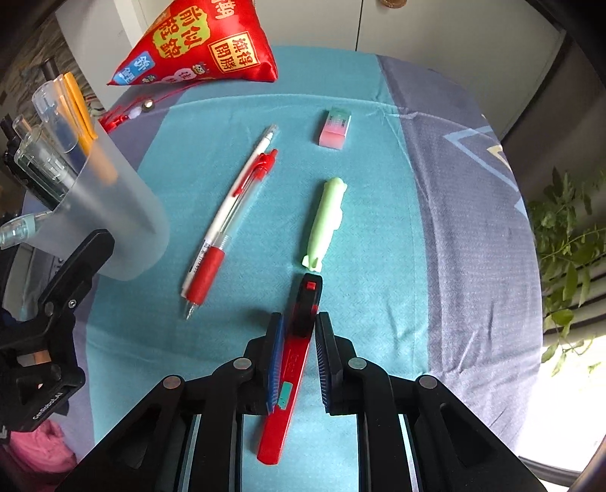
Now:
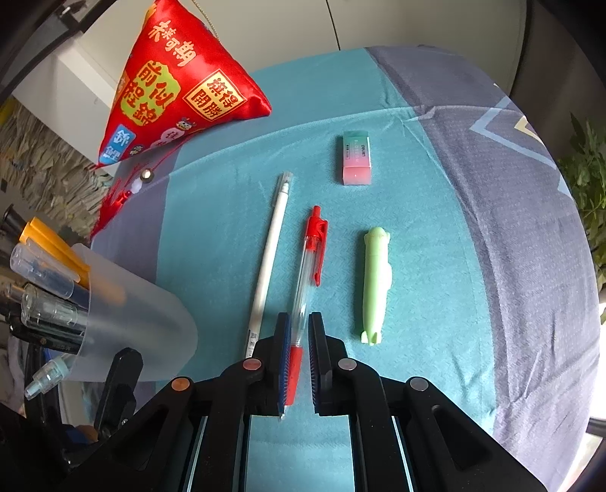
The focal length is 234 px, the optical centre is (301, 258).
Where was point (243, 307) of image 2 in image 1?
[204, 220]
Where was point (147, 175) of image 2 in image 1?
[148, 104]
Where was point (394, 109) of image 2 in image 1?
[380, 104]
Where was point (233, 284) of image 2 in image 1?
[200, 200]
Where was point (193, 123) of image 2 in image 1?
[207, 70]
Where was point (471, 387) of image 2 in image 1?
[403, 342]
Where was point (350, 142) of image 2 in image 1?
[334, 115]
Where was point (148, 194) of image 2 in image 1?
[145, 120]
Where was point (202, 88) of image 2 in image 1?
[227, 42]
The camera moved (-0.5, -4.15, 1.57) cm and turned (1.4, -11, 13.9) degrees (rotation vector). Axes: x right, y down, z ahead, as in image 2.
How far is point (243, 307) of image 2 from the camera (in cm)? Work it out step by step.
Match in image 1: (204, 220)
Lens distortion: too large to triangulate
Estimated depth ≈ 14.9 cm
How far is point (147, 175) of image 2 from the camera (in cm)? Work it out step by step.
Match in image 1: (148, 104)
Lens distortion: too large to triangulate
Estimated depth ≈ 22.2 cm
